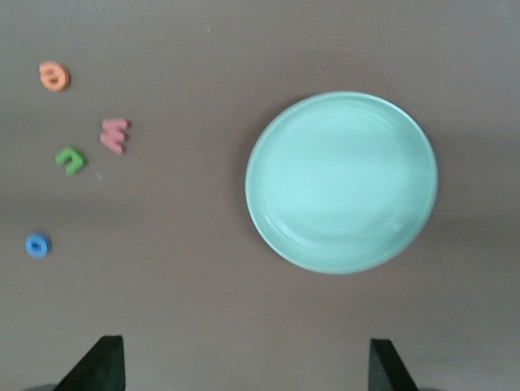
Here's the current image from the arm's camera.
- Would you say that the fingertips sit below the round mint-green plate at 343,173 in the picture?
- Yes.
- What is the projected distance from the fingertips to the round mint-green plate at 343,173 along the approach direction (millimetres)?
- Around 292 millimetres forward.
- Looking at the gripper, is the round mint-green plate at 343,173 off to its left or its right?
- That's right.
